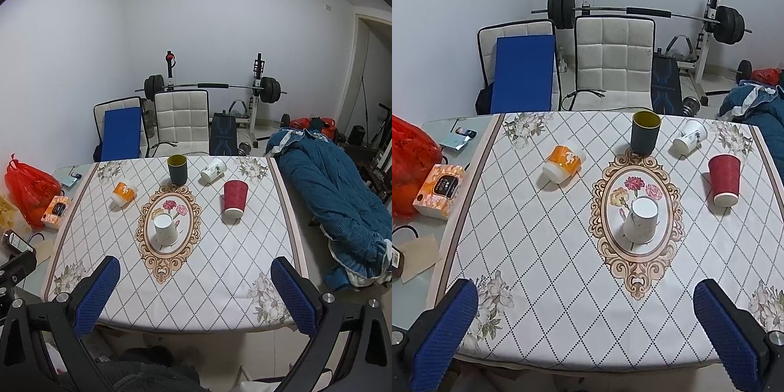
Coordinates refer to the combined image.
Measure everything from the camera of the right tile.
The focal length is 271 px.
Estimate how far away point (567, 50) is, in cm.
208.9
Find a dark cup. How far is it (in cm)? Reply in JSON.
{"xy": [645, 132], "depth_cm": 62.1}
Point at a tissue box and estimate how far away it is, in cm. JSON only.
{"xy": [439, 191], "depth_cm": 58.7}
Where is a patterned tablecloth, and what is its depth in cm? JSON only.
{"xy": [538, 255], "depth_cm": 55.0}
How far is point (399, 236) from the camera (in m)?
0.58
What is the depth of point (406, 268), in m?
0.53
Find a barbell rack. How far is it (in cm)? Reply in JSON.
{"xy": [648, 12], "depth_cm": 159.7}
